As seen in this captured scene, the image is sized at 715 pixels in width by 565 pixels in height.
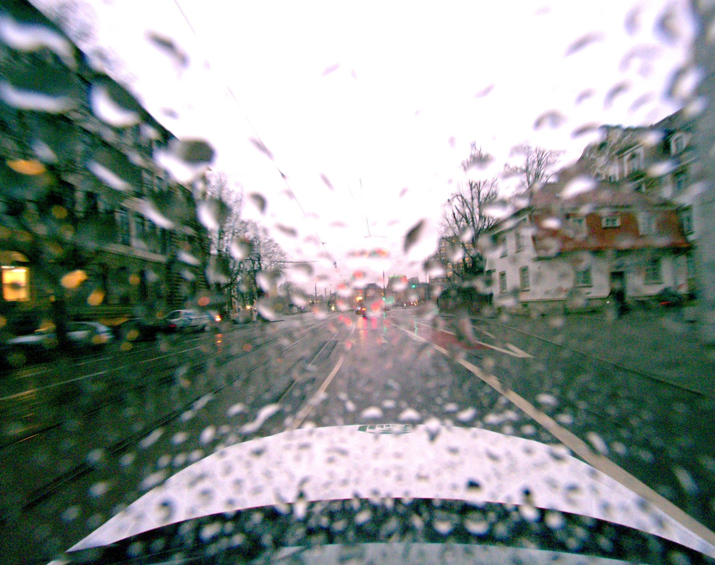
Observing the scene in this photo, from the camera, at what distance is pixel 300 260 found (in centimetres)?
3192

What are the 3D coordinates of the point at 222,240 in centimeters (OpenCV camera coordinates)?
(-1192, -362, 2994)

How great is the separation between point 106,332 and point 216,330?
1092 cm

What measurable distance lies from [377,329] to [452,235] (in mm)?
20587

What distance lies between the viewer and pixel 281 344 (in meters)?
13.8

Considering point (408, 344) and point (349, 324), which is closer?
point (408, 344)

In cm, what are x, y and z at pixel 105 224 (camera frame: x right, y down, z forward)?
(-1196, -270, 1651)

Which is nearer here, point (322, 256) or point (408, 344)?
point (408, 344)

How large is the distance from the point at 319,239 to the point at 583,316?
22829 millimetres

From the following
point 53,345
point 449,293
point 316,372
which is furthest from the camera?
point 449,293

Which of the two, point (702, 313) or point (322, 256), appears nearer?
point (702, 313)

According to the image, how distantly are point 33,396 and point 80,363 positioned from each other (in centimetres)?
1093

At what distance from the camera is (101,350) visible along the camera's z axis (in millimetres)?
15723

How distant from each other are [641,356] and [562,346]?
2.61 m

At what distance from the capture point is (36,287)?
19969mm

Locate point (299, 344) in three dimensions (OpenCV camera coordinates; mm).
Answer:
(-2376, 2571, 13458)

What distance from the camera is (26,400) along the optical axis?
657 centimetres

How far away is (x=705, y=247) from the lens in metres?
8.19

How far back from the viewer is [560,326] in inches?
585

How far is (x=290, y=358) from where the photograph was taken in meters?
9.59

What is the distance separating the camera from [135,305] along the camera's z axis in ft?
91.7

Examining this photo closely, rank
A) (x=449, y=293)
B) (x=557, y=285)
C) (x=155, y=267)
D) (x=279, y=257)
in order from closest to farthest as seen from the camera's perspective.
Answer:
(x=557, y=285) < (x=155, y=267) < (x=279, y=257) < (x=449, y=293)

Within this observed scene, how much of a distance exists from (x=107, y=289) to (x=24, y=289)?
559cm
